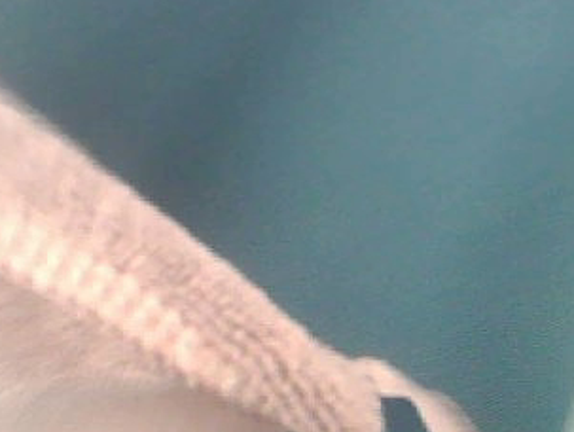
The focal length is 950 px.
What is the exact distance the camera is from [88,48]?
47.2 centimetres

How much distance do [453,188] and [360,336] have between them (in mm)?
94

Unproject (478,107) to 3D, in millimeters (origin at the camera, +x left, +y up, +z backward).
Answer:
(-101, 57, -494)

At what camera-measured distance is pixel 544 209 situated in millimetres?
478

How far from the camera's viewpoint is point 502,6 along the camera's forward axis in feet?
1.692

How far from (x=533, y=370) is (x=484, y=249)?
0.209ft

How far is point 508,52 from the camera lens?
508 millimetres

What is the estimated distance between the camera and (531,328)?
452 millimetres

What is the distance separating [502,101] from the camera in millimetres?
497

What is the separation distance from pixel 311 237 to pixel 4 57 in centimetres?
16.8

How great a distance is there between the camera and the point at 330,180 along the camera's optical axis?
465 millimetres

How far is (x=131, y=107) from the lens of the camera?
0.464 meters

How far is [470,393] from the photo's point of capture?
435mm

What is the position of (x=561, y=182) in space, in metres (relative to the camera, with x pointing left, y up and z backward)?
(-0.143, 0.017, -0.485)

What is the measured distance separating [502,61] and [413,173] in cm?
8.7

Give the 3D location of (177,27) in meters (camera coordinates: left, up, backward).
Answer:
(0.055, 0.095, -0.484)

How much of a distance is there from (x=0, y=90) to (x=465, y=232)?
231mm

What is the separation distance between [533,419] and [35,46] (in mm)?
296
